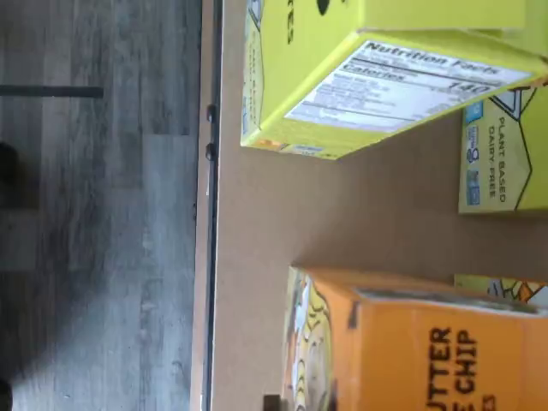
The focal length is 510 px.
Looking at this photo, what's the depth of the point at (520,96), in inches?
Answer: Roughly 8.8 inches.
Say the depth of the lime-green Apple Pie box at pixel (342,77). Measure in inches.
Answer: Roughly 5.3 inches.
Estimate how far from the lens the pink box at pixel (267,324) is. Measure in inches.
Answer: Pink box not found.
